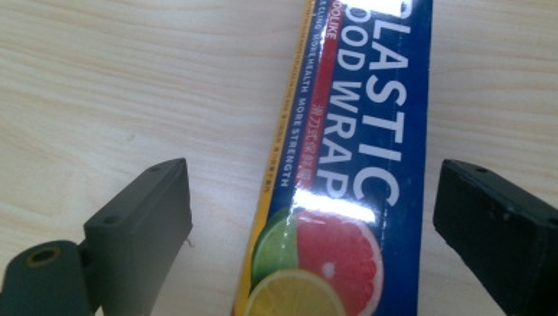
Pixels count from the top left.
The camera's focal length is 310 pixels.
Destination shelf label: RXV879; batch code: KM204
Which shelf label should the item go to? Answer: The item should go to the shelf labelled RXV879.
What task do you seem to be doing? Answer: Probably grasping the box between the fingers.
For the log: distance between the spot at pixel <127, 201> and the plastic wrap box at pixel <352, 149>, in m? Format: JSON Answer: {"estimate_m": 0.064}
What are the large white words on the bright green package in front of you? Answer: The package is blue; it says "Plastic Food Wrap".
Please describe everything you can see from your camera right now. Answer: A mostly blue box of plastic food wrap, printed with citrus fruit slices, lies on a pale wood-grain surface. Two black gripper fingers are visible, one on each side of the box. Light is reflecting off the shiny packaging.
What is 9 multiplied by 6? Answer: 54
